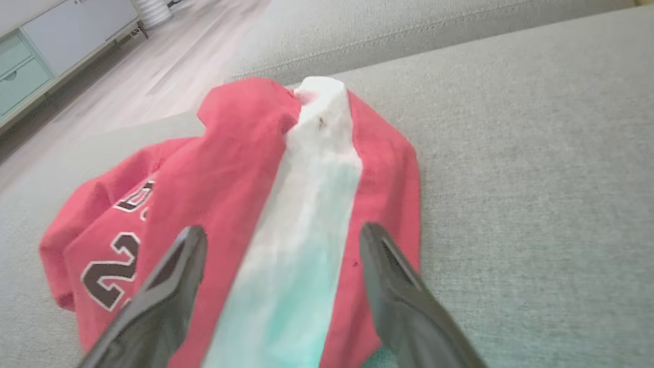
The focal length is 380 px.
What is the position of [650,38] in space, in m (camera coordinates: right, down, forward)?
(0.195, -0.088, 0.254)

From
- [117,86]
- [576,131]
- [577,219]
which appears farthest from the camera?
[117,86]

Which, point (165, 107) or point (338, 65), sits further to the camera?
point (165, 107)

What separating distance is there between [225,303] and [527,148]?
16.6 cm

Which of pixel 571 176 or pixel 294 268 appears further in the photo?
pixel 571 176

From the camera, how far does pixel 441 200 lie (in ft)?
0.635

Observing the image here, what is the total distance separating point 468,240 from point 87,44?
2874mm

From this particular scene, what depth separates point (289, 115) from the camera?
0.551 feet

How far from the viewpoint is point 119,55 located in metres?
2.771

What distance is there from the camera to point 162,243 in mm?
124

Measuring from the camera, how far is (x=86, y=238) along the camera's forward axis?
134mm

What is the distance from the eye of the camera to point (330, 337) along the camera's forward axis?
133mm

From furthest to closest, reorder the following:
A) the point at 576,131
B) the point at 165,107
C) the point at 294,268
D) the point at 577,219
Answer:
1. the point at 165,107
2. the point at 576,131
3. the point at 577,219
4. the point at 294,268

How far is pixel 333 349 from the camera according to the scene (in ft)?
0.430

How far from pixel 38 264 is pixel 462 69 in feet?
1.169

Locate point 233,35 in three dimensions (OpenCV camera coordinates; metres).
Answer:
(-0.520, -0.822, 2.104)

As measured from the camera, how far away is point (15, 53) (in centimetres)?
190.9

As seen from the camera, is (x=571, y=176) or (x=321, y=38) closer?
(x=571, y=176)

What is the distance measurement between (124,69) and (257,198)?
270.4cm

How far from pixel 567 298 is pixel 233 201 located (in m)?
0.124

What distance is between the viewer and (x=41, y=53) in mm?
2041

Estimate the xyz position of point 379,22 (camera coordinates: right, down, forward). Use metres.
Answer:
(0.067, -0.213, 0.528)

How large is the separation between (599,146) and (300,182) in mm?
142
